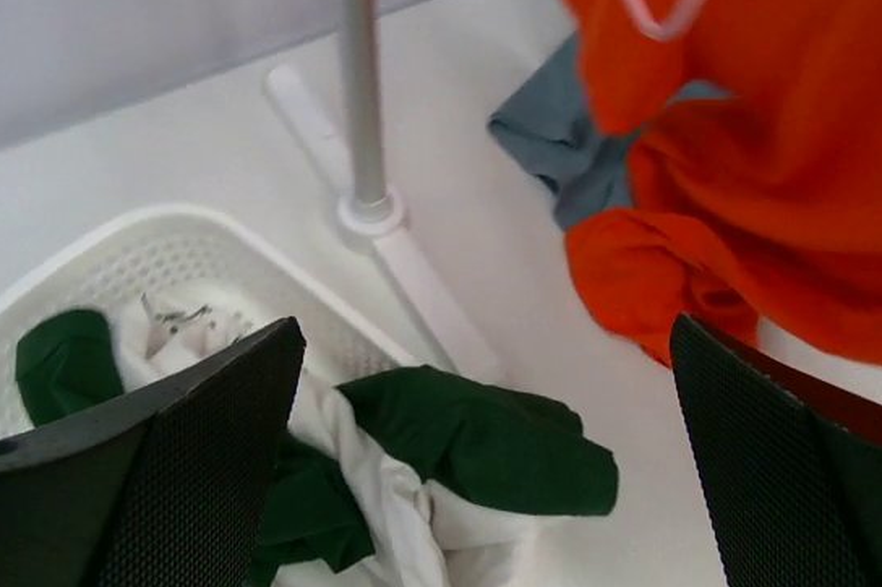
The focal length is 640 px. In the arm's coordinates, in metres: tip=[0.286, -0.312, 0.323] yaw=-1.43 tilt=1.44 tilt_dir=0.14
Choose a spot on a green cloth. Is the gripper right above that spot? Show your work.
Green cloth: pixel (508, 449)
Spot straight below the gripper: (478, 506)
Error right in the picture ≈ 0.016 m
Error up in the picture ≈ 0.025 m
Picture right, in the arm's axes = (cos(yaw), sin(yaw)) = (cos(-1.43), sin(-1.43)) = (0.140, -0.990)
Picture up, in the arm's axes = (-sin(yaw), cos(yaw)) = (0.990, 0.140)
Move = error right × picture right + error up × picture up = 0.016 × (0.140, -0.990) + 0.025 × (0.990, 0.140) = (0.027, -0.012) m
Target = tip + move = (0.286, -0.312) + (0.027, -0.012) = (0.313, -0.324) m
Distance to move = √(0.027² + (-0.012)²) = 0.030 m
Lined up (within 0.02 m)? 0.030 ≥ 0.02, so no
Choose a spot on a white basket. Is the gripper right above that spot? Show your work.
White basket: pixel (151, 250)
Spot straight below the gripper: (478, 506)
Error right in the picture ≈ -0.232 m
Error up in the picture ≈ 0.176 m
Picture right, in the arm's axes = (cos(yaw), sin(yaw)) = (cos(-1.43), sin(-1.43)) = (0.140, -0.990)
Picture up, in the arm's axes = (-sin(yaw), cos(yaw)) = (0.990, 0.140)
Move = error right × picture right + error up × picture up = -0.232 × (0.140, -0.990) + 0.176 × (0.990, 0.140) = (0.142, 0.254) m
Target = tip + move = (0.286, -0.312) + (0.142, 0.254) = (0.428, -0.058) m
Distance to move = √(0.142² + 0.254²) = 0.291 m
Lined up (within 0.02 m)? 0.291 ≥ 0.02, so no
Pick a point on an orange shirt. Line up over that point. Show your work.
Orange shirt: pixel (829, 201)
Spot straight below the gripper: (478, 506)
Error right in the picture ≈ 0.248 m
Error up in the picture ≈ 0.202 m
Picture right, in the arm's axes = (cos(yaw), sin(yaw)) = (cos(-1.43), sin(-1.43)) = (0.140, -0.990)
Picture up, in the arm's axes = (-sin(yaw), cos(yaw)) = (0.990, 0.140)
Move = error right × picture right + error up × picture up = 0.248 × (0.140, -0.990) + 0.202 × (0.990, 0.140) = (0.235, -0.217) m
Target = tip + move = (0.286, -0.312) + (0.235, -0.217) = (0.521, -0.529) m
Distance to move = √(0.235² + (-0.217)²) = 0.320 m
Lined up already (within 0.02 m)? 0.320 ≥ 0.02, so no
